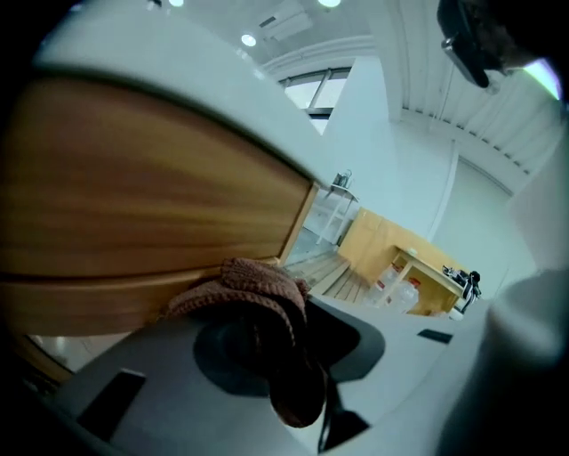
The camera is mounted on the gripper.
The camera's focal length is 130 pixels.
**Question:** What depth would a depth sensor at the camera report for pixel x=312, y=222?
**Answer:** 7.0 ft

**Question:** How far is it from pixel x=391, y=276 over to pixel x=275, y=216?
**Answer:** 6.1 ft

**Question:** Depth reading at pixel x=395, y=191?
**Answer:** 5.1 ft

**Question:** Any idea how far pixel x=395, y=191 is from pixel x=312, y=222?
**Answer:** 4.4 ft

